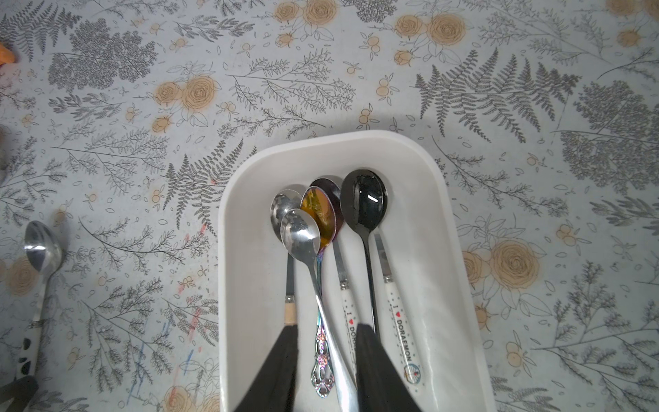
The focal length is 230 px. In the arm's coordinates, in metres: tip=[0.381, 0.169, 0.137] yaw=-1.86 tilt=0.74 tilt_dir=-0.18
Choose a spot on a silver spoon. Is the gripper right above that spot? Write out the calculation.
Silver spoon: pixel (300, 232)
Where the gripper would land: (340, 304)
Offset right in the picture ≈ -0.034 m
Offset up in the picture ≈ 0.057 m
Picture right, in the arm's axes = (cos(yaw), sin(yaw)) = (cos(-1.86), sin(-1.86)) = (-0.285, -0.958)
Picture up, in the arm's axes = (-sin(yaw), cos(yaw)) = (0.958, -0.285)
Move = offset right × picture right + offset up × picture up = -0.034 × (-0.285, -0.958) + 0.057 × (0.958, -0.285) = (0.064, 0.016) m
New position = tip + move = (0.381, 0.169) + (0.064, 0.016) = (0.445, 0.185) m
Distance to move = √(0.064² + 0.016²) = 0.066 m
Lined up (within 0.02 m)? 0.066 ≥ 0.02, so no
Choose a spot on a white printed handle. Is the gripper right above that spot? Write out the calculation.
White printed handle: pixel (413, 374)
Where the gripper would land: (340, 304)
Offset right in the picture ≈ 0.057 m
Offset up in the picture ≈ -0.048 m
Picture right, in the arm's axes = (cos(yaw), sin(yaw)) = (cos(-1.86), sin(-1.86)) = (-0.285, -0.958)
Picture up, in the arm's axes = (-sin(yaw), cos(yaw)) = (0.958, -0.285)
Move = offset right × picture right + offset up × picture up = 0.057 × (-0.285, -0.958) + (-0.048) × (0.958, -0.285) = (-0.062, -0.041) m
New position = tip + move = (0.381, 0.169) + (-0.062, -0.041) = (0.319, 0.128) m
Distance to move = √((-0.062)² + (-0.041)²) = 0.074 m
Lined up (within 0.02 m)? 0.074 ≥ 0.02, so no
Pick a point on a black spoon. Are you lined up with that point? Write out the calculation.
Black spoon: pixel (362, 187)
Where the gripper would land: (340, 304)
Offset right in the picture ≈ 0.022 m
Offset up in the picture ≈ 0.092 m
Picture right, in the arm's axes = (cos(yaw), sin(yaw)) = (cos(-1.86), sin(-1.86)) = (-0.285, -0.958)
Picture up, in the arm's axes = (-sin(yaw), cos(yaw)) = (0.958, -0.285)
Move = offset right × picture right + offset up × picture up = 0.022 × (-0.285, -0.958) + 0.092 × (0.958, -0.285) = (0.082, -0.047) m
New position = tip + move = (0.381, 0.169) + (0.082, -0.047) = (0.463, 0.122) m
Distance to move = √(0.082² + (-0.047)²) = 0.095 m
Lined up (within 0.02 m)? 0.095 ≥ 0.02, so no
